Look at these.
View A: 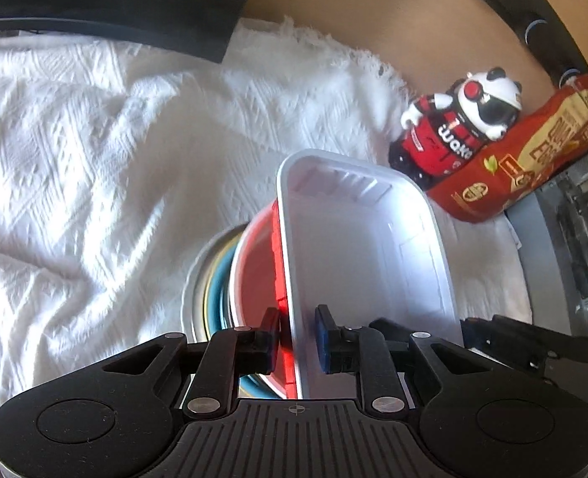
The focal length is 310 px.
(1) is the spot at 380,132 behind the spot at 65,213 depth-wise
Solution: Yes.
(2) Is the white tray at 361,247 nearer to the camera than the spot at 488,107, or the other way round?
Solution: Going with the white tray at 361,247.
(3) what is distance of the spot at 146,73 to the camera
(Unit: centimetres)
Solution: Close to 26.5 cm.
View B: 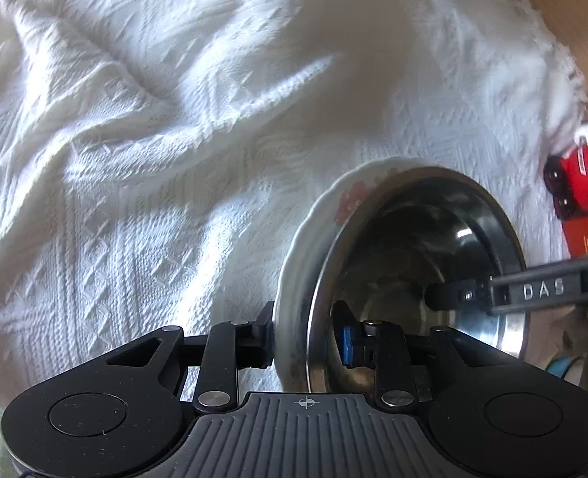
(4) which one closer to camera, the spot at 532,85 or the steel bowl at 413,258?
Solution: The steel bowl at 413,258, I think.
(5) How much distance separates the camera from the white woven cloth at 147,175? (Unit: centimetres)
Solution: 15.8 cm from the camera.
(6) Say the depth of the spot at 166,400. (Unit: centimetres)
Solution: Looks like 5.7 cm.
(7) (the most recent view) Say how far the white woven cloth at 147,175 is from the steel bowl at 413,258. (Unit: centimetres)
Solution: Around 15.9 cm.
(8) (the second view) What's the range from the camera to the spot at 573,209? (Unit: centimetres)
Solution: It's roughly 30.8 cm from the lens.
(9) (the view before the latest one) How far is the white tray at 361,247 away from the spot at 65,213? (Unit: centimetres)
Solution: 24.3 cm
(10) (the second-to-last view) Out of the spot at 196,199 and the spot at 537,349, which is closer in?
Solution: The spot at 537,349.
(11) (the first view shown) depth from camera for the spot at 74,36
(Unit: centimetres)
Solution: Looks like 21.9 cm.
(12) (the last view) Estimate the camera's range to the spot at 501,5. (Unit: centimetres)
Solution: Its depth is about 21.0 cm.
